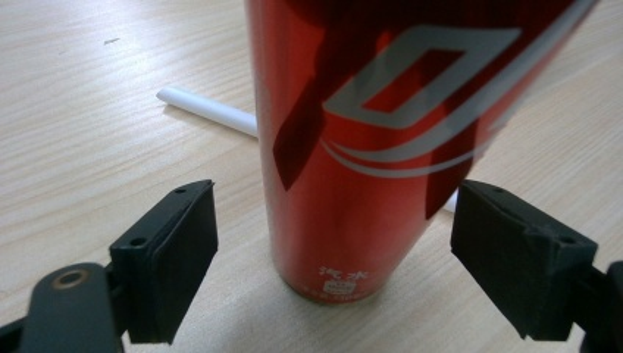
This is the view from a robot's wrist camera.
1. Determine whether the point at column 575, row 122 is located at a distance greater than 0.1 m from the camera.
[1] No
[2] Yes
2
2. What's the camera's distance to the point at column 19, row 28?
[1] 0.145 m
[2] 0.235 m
2
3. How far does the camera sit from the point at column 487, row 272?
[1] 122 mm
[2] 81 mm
2
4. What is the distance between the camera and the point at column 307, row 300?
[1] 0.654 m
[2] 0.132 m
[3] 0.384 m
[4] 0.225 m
2
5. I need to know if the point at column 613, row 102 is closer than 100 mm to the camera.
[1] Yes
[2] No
2
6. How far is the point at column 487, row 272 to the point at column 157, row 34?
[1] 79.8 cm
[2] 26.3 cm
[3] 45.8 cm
2
